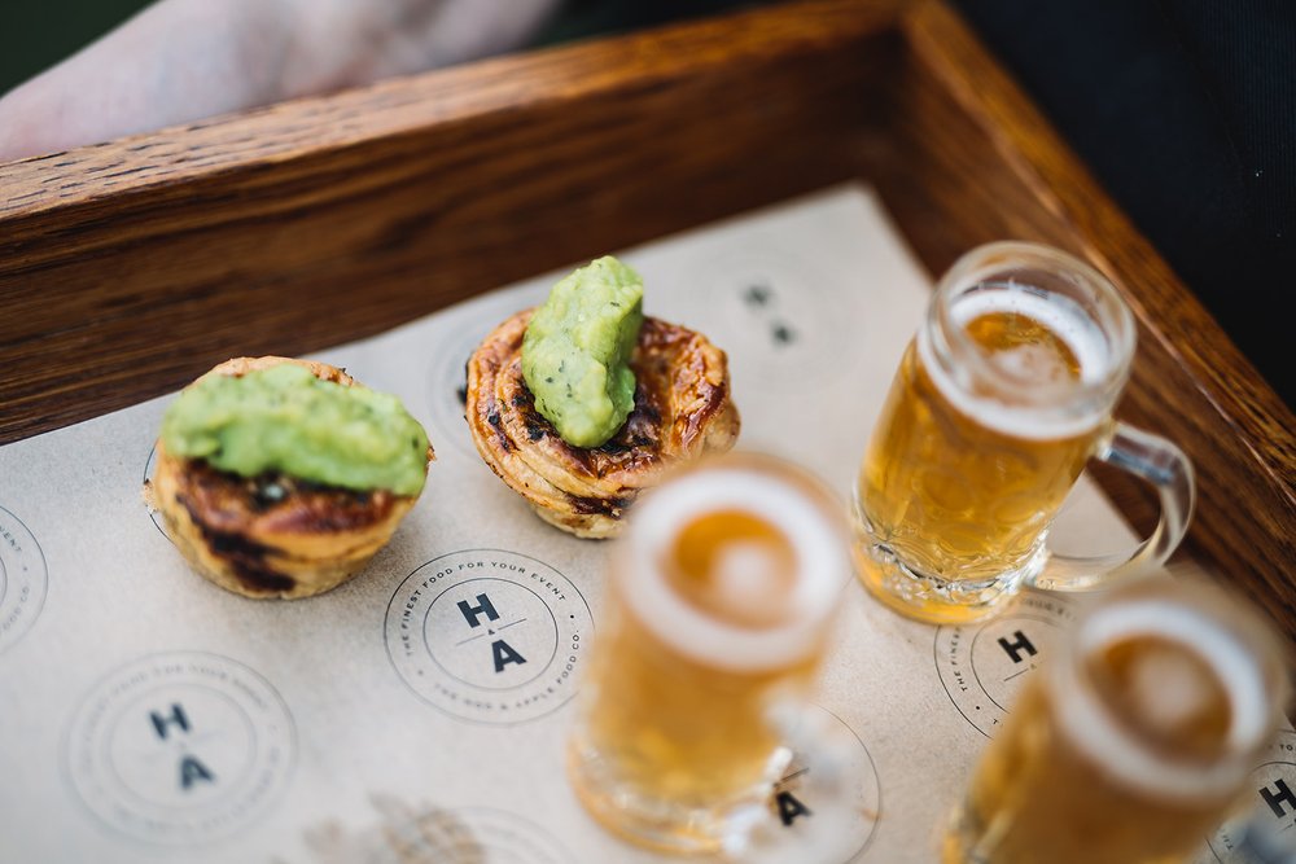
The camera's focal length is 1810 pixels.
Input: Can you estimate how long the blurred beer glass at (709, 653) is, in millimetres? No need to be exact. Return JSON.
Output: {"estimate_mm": 70}
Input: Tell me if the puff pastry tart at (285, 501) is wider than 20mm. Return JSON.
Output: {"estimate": true}
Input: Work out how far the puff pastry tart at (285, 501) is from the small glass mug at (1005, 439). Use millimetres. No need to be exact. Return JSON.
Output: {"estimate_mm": 137}
